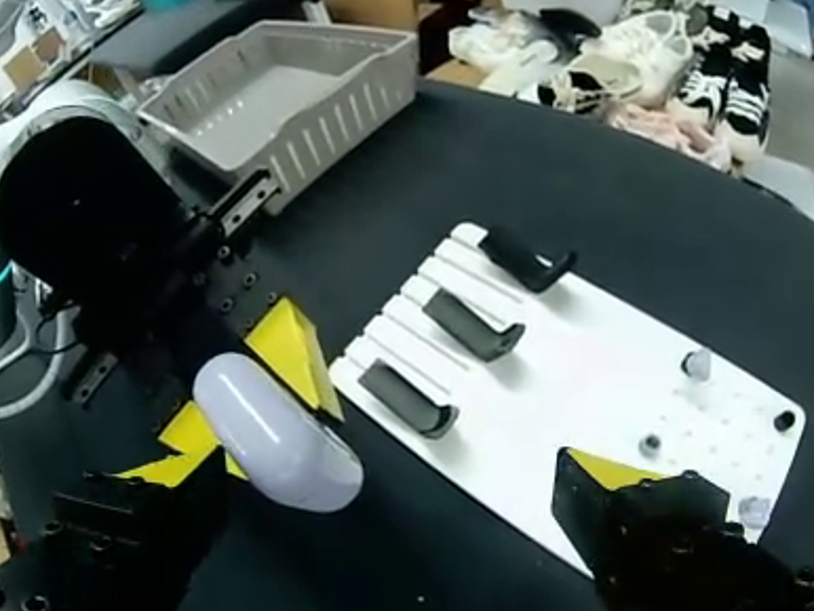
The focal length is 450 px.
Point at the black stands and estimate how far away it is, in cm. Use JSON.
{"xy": [467, 323], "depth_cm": 26.8}
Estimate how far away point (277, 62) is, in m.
0.628
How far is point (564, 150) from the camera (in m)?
0.375
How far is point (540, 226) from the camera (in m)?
0.333
